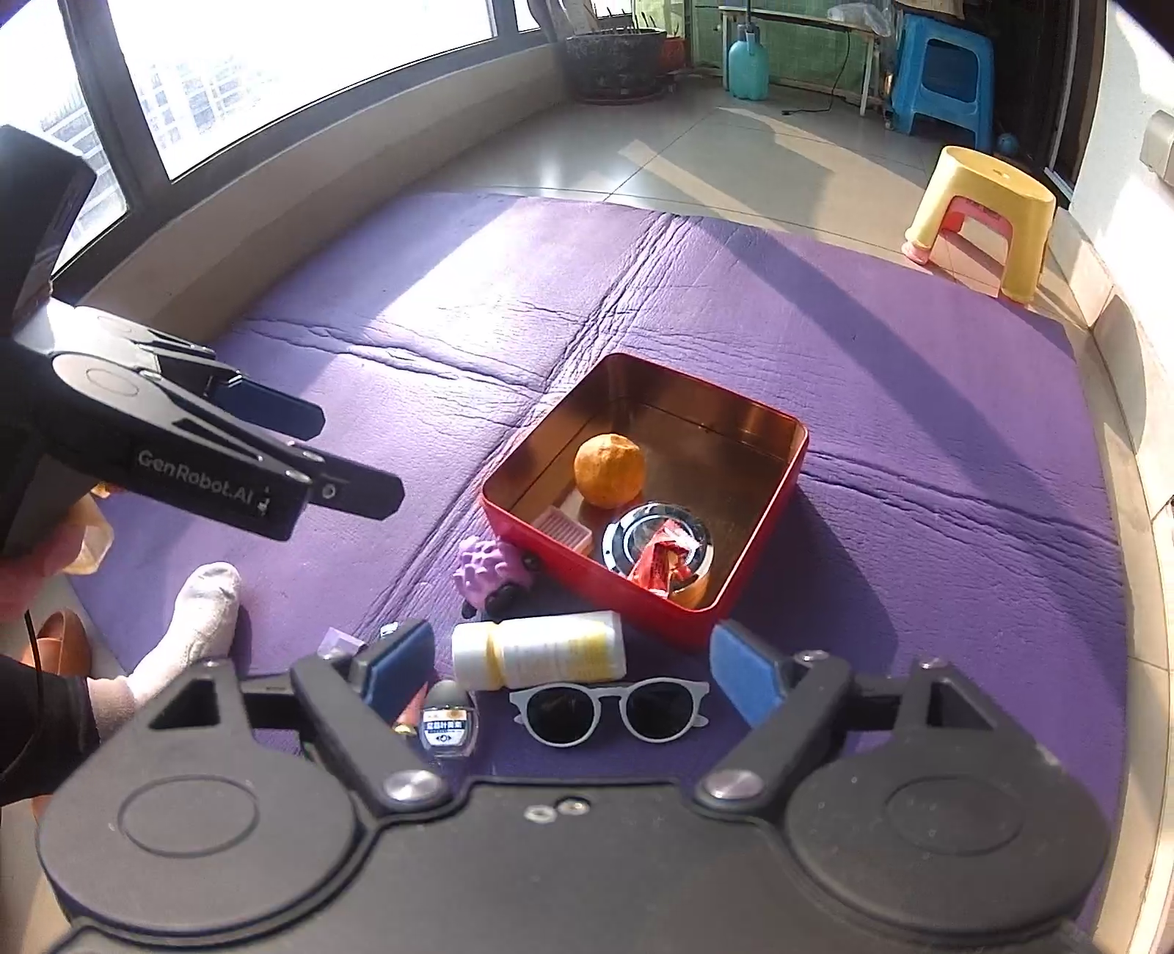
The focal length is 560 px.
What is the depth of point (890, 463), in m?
0.43
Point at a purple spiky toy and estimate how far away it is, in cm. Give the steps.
Position in the image: (491, 577)
Opposite edges: (454, 572), (531, 586)
Span in the image = sqrt((531 - 454)^2 + (586 - 572)^2) = 78 px
Actual span ≈ 5.2 cm
Distance = focal length * actual span / span in the image = 560 * 5.2 / 78 = 37.3 cm
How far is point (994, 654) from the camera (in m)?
0.31
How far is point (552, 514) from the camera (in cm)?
41.1
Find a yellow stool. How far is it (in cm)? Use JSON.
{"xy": [972, 183], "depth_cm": 53.2}
